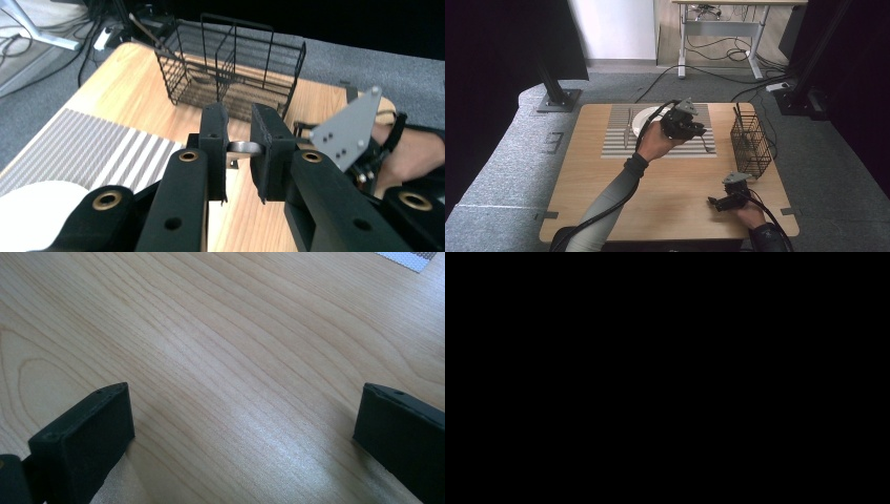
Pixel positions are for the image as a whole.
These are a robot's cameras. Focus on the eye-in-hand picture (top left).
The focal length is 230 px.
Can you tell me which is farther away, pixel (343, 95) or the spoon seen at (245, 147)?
pixel (343, 95)
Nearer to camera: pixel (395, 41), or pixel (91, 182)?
pixel (91, 182)
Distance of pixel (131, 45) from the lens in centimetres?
53.7 cm
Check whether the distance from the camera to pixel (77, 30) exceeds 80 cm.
yes
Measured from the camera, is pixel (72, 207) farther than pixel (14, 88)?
no
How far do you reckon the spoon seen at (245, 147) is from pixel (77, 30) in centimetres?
203.7 cm
